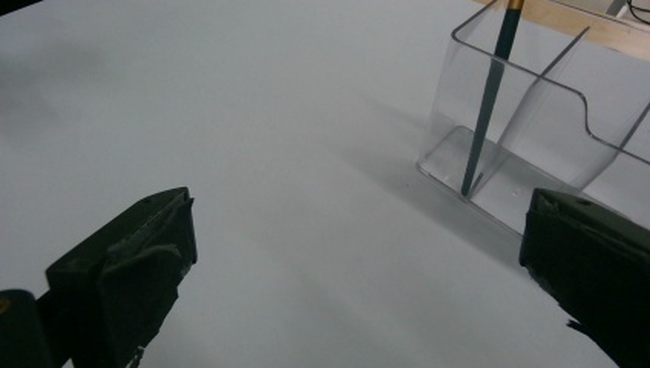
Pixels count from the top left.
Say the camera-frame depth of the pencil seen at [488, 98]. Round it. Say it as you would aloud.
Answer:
Sixteen centimetres.
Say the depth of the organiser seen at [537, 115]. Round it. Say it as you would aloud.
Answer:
Fifteen centimetres.
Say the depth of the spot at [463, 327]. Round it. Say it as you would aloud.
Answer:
Eighteen centimetres.
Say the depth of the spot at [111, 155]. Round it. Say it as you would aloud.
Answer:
Twenty-six centimetres.
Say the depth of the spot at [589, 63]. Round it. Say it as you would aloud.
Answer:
Twenty-nine centimetres.
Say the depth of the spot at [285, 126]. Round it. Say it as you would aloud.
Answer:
Twenty-seven centimetres.
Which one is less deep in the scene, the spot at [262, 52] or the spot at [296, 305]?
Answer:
The spot at [296, 305].
